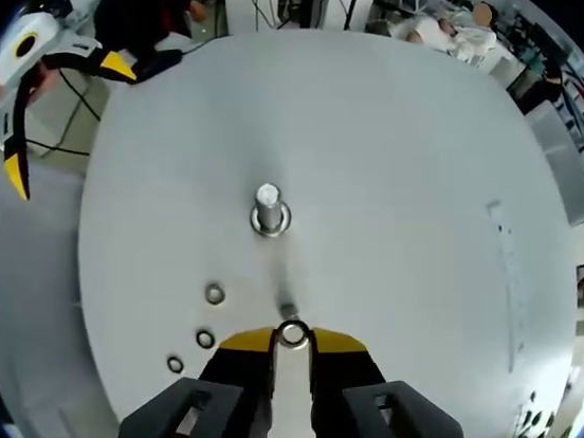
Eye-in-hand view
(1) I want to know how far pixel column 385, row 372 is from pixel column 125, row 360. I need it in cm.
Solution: About 27.7 centimeters
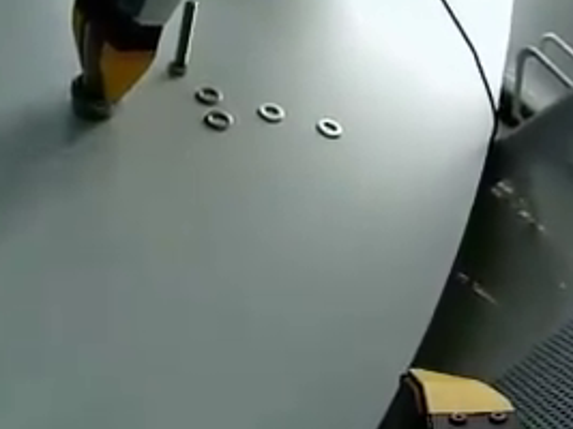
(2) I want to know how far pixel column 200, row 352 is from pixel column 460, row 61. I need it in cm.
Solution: About 52.7 centimeters
